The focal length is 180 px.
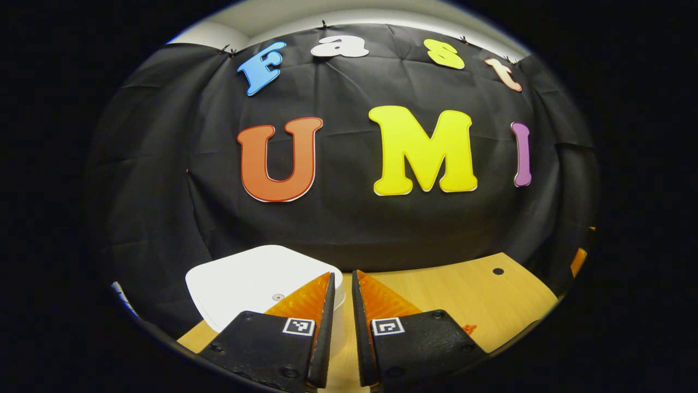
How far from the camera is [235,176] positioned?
495mm

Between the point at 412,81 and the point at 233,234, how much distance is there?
34.49 inches

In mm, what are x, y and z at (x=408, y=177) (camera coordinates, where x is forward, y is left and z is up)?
(460, -167, 70)

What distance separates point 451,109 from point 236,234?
0.89m

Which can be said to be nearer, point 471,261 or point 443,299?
point 443,299

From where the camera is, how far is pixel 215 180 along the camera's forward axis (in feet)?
1.58

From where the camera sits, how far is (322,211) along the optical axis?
1.626 ft

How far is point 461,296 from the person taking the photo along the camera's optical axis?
36.0 cm

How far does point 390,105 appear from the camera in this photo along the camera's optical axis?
1.439 ft

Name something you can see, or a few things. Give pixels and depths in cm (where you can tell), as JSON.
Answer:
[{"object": "white desktop bin", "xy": [256, 278]}, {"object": "wooden table", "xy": [464, 294], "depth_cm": 36.3}]

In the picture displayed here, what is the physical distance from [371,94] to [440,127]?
240 mm

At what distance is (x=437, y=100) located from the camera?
0.42 m

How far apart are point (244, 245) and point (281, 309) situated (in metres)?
0.58

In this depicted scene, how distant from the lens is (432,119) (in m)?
0.43

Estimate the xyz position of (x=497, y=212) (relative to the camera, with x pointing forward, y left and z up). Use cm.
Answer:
(45.0, -53.5, -5.2)

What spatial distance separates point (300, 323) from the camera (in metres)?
0.06

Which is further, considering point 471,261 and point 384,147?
point 471,261

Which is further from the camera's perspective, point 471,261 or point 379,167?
point 471,261
